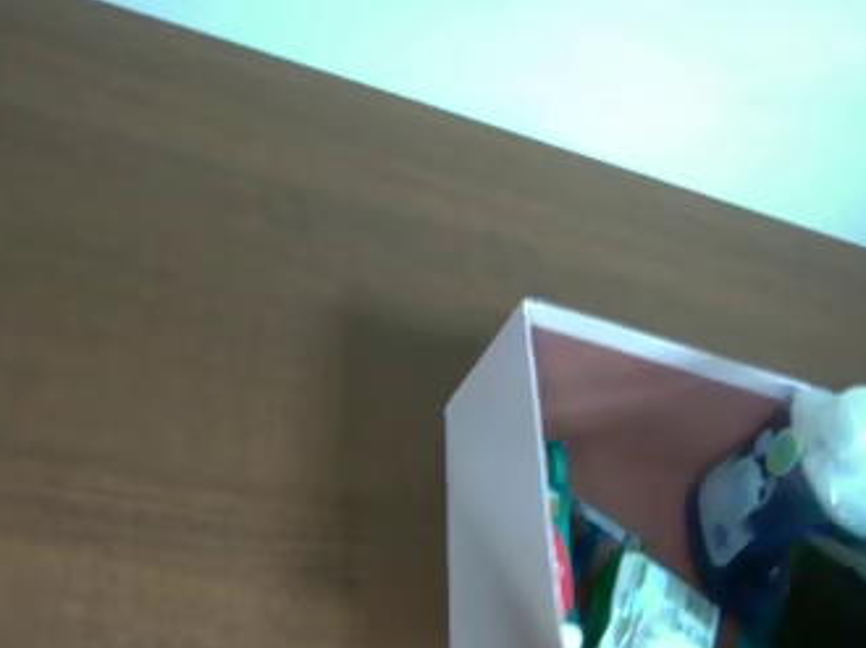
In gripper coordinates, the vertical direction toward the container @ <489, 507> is down.
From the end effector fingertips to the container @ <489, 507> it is 11.4 inches.
